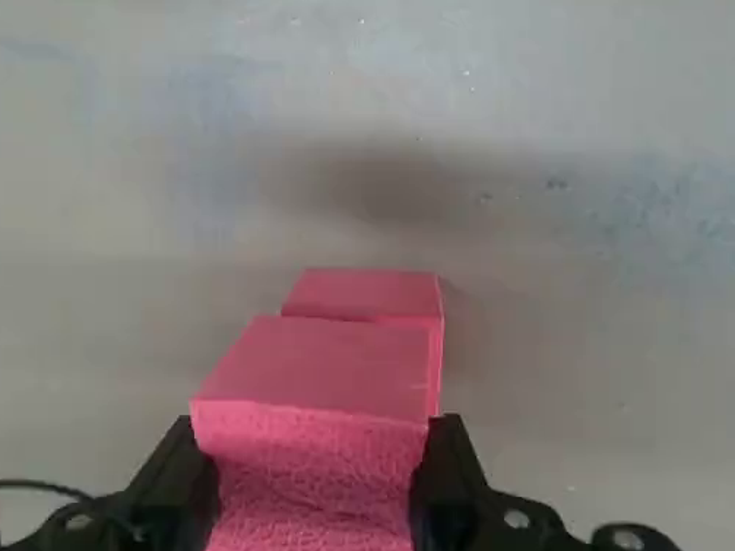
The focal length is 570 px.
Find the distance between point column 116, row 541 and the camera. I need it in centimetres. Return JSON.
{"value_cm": 9.1}
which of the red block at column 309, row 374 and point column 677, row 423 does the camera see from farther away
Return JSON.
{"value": "point column 677, row 423"}
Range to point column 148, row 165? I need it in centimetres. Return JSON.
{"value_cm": 25.5}
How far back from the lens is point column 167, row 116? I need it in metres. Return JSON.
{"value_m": 0.248}
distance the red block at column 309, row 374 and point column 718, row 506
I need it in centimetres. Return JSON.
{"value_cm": 26.6}
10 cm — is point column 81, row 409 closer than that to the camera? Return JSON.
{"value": false}
